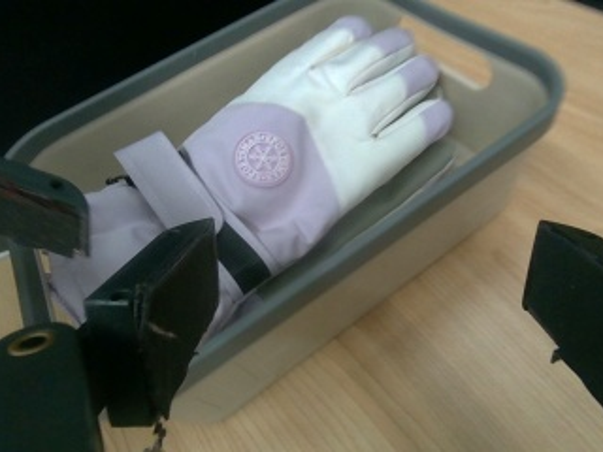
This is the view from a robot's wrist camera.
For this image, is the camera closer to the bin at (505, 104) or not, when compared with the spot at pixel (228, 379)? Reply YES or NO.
NO

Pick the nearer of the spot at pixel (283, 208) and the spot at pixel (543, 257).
the spot at pixel (543, 257)

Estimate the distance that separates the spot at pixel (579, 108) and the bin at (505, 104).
10.4 cm

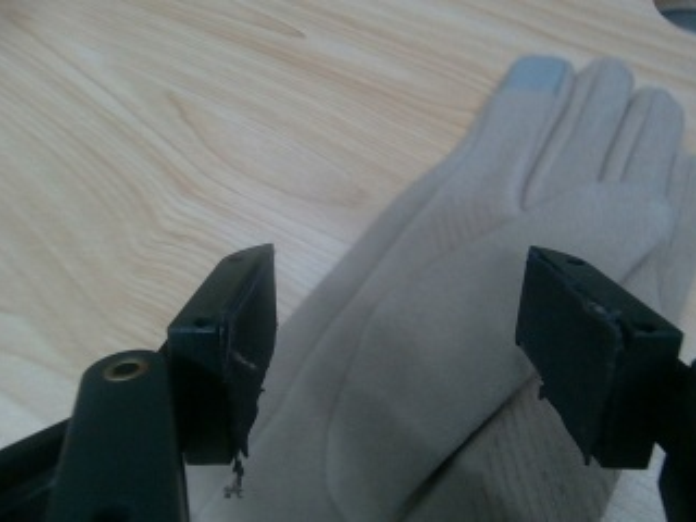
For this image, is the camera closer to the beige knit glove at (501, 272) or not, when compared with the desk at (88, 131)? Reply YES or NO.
YES

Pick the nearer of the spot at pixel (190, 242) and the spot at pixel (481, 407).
the spot at pixel (481, 407)

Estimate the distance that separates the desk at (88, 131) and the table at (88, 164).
1.8 cm

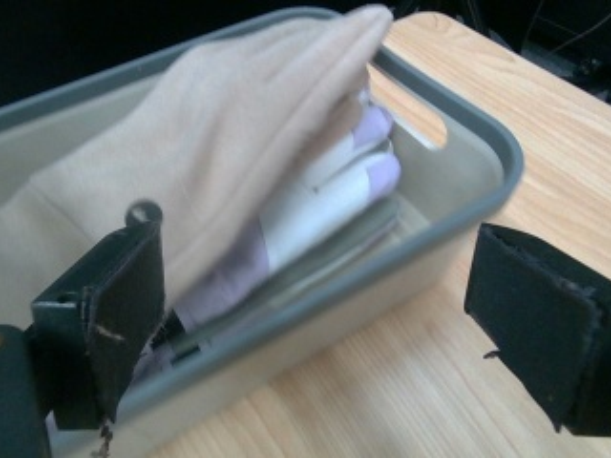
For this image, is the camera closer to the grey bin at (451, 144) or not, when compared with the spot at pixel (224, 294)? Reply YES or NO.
NO

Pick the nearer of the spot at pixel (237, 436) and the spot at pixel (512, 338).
the spot at pixel (512, 338)

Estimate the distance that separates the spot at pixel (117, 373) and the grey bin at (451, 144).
20.9 cm

